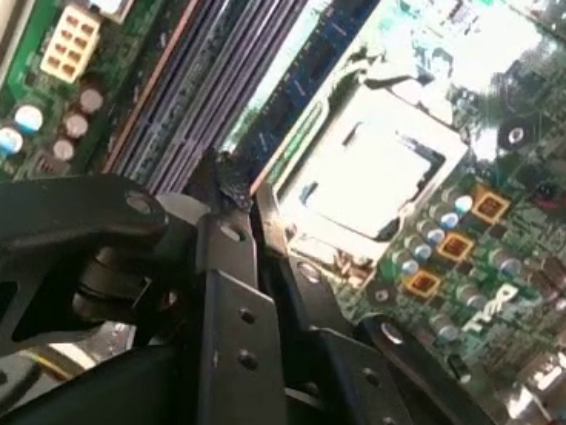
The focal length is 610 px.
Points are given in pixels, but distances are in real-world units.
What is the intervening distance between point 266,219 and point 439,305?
0.129 m

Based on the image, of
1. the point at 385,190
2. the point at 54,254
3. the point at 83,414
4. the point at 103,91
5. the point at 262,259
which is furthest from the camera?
the point at 385,190

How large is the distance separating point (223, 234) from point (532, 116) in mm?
139

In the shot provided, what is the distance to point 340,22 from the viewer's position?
0.150m

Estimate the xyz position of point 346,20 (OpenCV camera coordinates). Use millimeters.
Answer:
(15, -46, 149)

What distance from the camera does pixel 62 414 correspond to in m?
0.066

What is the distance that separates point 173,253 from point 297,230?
106 millimetres

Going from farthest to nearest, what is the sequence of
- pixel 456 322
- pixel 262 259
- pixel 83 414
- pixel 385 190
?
pixel 456 322, pixel 385 190, pixel 262 259, pixel 83 414

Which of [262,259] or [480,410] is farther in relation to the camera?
[262,259]

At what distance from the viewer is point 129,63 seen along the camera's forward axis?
0.174 meters

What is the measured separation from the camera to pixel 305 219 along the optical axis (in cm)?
21.3

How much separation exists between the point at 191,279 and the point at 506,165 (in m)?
0.154

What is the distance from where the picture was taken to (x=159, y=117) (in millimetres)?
183

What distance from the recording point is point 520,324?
0.865 ft

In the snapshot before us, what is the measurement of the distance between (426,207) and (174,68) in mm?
101

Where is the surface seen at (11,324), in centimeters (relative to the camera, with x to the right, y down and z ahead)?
(-4.2, 1.7, 8.9)

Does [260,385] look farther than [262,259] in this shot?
No

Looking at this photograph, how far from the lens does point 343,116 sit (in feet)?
0.649

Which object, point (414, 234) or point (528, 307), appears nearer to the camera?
point (414, 234)

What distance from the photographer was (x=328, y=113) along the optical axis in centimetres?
19.7

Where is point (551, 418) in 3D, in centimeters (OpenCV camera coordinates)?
(10.9, 8.4, 26.0)

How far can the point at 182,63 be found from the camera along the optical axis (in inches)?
6.96
